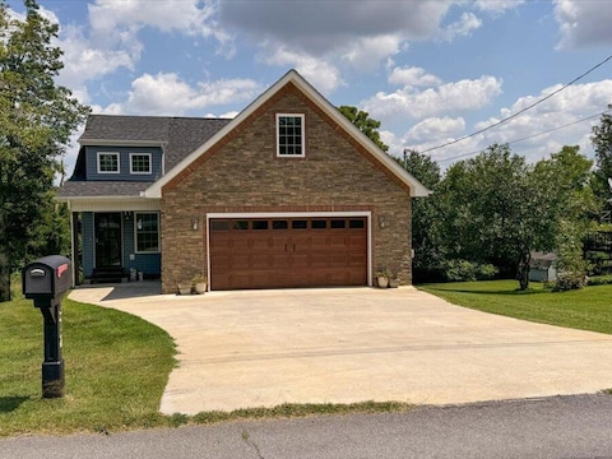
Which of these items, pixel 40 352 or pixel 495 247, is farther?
pixel 495 247

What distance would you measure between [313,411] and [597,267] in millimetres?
26822

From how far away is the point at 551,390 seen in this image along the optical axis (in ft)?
20.4

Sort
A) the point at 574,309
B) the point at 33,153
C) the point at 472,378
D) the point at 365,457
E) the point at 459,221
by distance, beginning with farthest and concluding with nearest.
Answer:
the point at 459,221 → the point at 33,153 → the point at 574,309 → the point at 472,378 → the point at 365,457

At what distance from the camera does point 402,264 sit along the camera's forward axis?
58.3 feet

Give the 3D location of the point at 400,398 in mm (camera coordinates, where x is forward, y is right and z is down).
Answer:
(5923, 1000, 1780)

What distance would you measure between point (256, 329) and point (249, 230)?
6.71 meters

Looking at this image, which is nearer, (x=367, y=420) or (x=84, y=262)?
(x=367, y=420)

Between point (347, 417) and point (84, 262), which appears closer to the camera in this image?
point (347, 417)

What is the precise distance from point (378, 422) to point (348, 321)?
6182 mm

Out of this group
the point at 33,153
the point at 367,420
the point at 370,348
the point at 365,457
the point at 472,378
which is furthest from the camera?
the point at 33,153

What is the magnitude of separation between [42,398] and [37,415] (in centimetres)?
56

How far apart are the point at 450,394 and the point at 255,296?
9.95m

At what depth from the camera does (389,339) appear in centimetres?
943

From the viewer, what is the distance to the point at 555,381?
659cm

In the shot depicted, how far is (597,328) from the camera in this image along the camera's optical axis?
10.9 meters

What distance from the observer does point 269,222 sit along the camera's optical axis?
17041 millimetres

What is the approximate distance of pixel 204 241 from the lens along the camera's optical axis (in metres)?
16.5

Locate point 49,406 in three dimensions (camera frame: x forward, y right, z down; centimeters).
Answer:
(553, -257, 176)

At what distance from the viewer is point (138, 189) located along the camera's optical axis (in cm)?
2066

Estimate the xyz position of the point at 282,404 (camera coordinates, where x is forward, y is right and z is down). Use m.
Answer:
(5.64, -0.24, 1.77)

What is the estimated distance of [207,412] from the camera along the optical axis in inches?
214

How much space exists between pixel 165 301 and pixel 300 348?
7281mm
